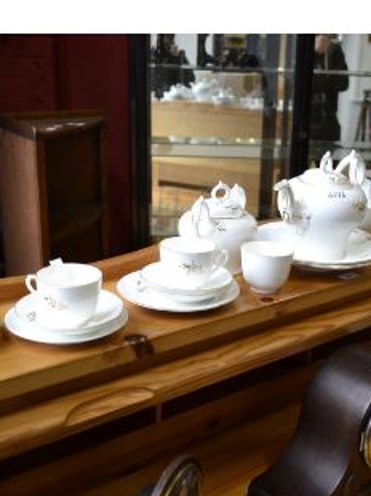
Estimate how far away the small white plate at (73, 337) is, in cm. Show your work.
Opposite edges: (3, 325), (124, 325)
True size ~ 16.7 cm
Size in pixels = 124 - 3 = 121 px
Focal length ~ 680 px
Distance = focal length * true size / size in pixels = 680 * 16.7 / 121 = 93.9 cm
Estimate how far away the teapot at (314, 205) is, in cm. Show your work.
Opposite edges: (328, 151), (328, 260)
True size ~ 19.3 cm
Size in pixels = 260 - 151 = 109 px
Distance = focal length * true size / size in pixels = 680 * 19.3 / 109 = 120.4 cm
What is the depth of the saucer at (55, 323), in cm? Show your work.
Opposite edges: (9, 312), (124, 305)
True size ~ 16.7 cm
Size in pixels = sqrt((124 - 9)**2 + (312 - 305)**2) = 115 px
Distance = focal length * true size / size in pixels = 680 * 16.7 / 115 = 98.7 cm
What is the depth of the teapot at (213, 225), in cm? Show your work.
Opposite edges: (177, 222), (239, 266)
True size ~ 12.9 cm
Size in pixels = sqrt((239 - 177)**2 + (266 - 222)**2) = 76 px
Distance = focal length * true size / size in pixels = 680 * 12.9 / 76 = 115.4 cm
